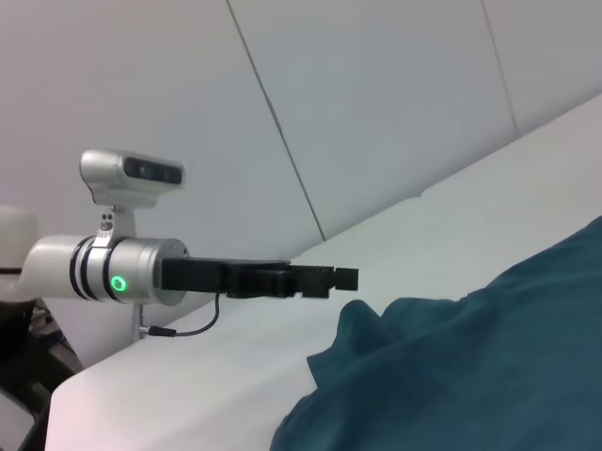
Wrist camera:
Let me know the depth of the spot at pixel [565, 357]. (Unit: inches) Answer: Around 17.1in.
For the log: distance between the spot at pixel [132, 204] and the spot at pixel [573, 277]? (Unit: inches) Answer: Around 15.8in.
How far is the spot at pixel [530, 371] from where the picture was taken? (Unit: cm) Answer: Around 43.4cm.
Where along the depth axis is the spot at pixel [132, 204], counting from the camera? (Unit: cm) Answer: Around 49.6cm.
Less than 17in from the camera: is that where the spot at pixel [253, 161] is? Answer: No.
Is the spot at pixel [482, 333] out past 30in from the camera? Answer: No.
